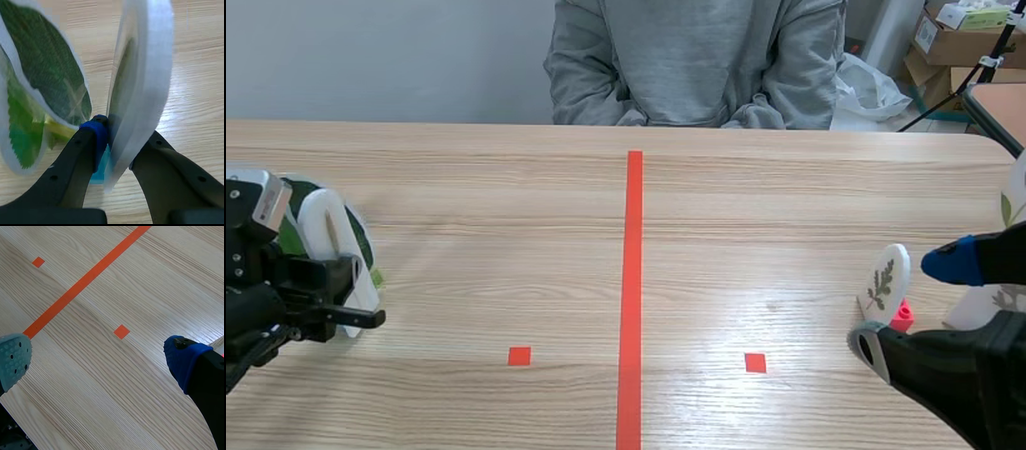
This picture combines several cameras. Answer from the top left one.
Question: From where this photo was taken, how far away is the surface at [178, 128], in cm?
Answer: around 20.1 centimetres

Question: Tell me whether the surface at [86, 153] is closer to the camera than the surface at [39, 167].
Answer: yes

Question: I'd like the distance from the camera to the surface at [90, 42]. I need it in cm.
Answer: around 26.0 centimetres

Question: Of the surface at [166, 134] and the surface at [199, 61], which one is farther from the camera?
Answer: the surface at [199, 61]

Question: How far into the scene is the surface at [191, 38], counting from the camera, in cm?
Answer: around 26.9 centimetres

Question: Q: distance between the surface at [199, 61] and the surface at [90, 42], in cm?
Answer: around 14.8 centimetres

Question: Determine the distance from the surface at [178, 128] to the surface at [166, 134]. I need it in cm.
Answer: around 1.5 centimetres

